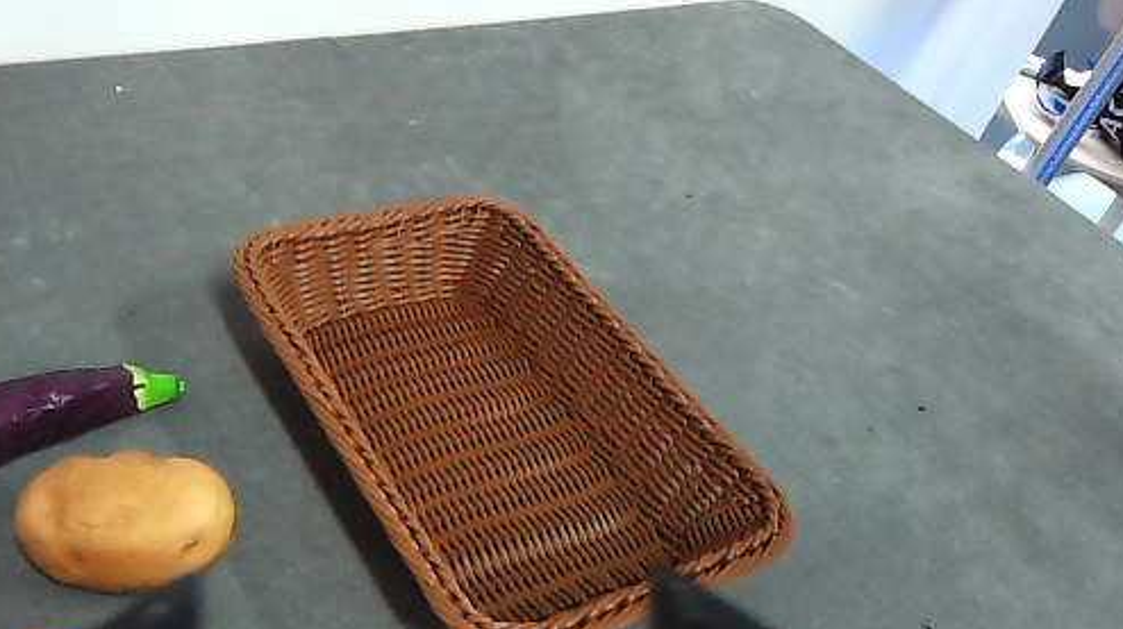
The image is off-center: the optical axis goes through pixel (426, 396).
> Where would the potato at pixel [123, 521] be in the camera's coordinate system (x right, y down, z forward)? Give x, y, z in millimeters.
(-128, 52, 436)
